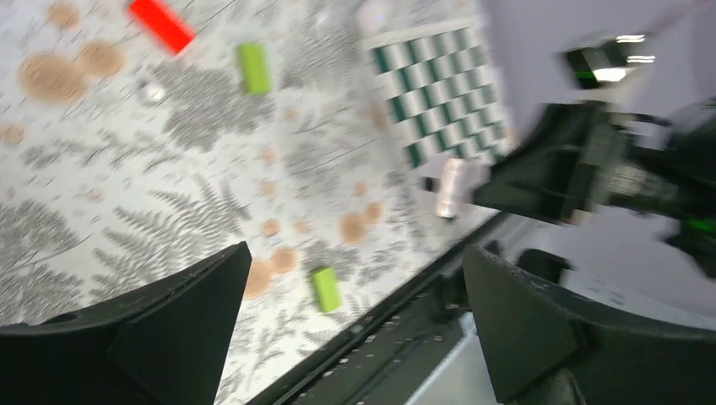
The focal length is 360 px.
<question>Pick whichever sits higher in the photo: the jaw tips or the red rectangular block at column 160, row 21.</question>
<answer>The red rectangular block at column 160, row 21</answer>
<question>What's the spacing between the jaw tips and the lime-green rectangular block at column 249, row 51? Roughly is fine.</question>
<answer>Around 12 inches</answer>
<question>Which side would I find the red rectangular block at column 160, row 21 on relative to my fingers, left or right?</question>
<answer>Left</answer>
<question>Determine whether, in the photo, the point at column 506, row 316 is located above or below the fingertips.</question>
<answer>Below</answer>
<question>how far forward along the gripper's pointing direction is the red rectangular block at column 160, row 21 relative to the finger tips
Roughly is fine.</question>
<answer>Around 10 inches</answer>
